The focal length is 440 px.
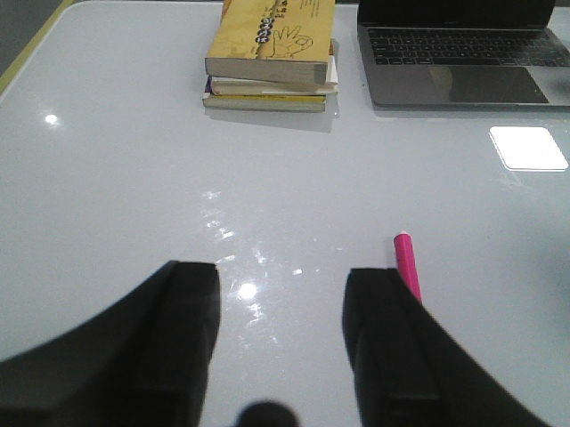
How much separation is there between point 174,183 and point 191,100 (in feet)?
0.492

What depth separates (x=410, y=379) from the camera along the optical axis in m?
0.076

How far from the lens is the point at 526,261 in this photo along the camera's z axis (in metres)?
0.402

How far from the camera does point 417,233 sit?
1.383 ft

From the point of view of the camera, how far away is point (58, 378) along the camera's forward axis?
2.55 inches

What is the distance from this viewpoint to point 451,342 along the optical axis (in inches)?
3.35

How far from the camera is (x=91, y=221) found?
426 millimetres

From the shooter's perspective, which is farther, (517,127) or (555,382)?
(517,127)

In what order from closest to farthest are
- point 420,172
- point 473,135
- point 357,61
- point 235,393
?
point 235,393
point 420,172
point 473,135
point 357,61

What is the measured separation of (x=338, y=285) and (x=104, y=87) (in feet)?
1.344

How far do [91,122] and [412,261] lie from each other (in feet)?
1.318

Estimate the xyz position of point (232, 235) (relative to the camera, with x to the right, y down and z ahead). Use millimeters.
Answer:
(-51, 40, 417)

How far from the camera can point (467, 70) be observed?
60.1cm

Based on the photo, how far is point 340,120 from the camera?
0.540 meters

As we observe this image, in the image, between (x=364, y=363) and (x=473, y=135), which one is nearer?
(x=364, y=363)

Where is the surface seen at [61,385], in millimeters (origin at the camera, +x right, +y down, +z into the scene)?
(-32, 28, 63)

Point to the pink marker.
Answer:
[408, 267]

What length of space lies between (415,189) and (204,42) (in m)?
0.398
